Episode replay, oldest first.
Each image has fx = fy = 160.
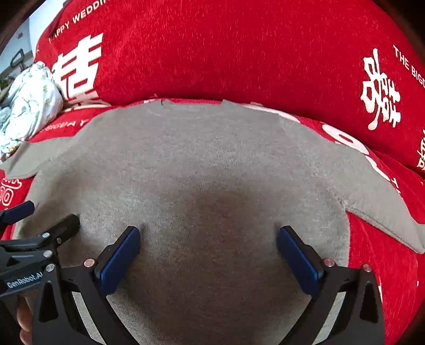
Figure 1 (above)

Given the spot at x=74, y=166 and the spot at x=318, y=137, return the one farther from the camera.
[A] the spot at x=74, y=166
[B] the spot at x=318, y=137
[B] the spot at x=318, y=137
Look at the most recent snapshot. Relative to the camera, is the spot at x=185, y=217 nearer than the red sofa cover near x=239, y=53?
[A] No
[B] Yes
[B] Yes
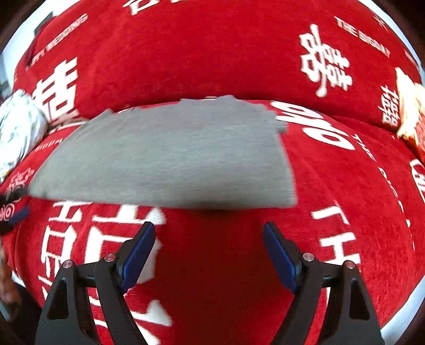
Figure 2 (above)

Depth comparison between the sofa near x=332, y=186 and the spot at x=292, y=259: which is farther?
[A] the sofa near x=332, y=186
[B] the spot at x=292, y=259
[A] the sofa near x=332, y=186
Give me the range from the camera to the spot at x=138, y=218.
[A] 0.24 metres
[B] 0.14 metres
[B] 0.14 metres
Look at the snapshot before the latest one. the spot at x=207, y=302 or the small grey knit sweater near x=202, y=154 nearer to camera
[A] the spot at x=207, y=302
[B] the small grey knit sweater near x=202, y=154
[A] the spot at x=207, y=302
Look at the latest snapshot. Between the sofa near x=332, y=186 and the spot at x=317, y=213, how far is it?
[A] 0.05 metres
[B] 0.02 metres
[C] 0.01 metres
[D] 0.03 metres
[A] 0.05 metres
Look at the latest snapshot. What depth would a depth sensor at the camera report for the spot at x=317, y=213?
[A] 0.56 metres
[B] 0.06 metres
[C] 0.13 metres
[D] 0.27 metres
[C] 0.13 metres
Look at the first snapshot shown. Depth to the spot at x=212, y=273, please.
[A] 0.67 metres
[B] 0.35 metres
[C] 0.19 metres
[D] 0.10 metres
[D] 0.10 metres
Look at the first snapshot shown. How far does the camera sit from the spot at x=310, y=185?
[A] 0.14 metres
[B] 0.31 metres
[A] 0.14 metres
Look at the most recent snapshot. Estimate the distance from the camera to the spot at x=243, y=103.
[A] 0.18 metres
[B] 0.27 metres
[B] 0.27 metres
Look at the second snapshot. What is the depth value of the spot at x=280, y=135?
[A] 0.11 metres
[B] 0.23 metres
[B] 0.23 metres
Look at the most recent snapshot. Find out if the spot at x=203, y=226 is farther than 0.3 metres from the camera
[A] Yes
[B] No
[B] No
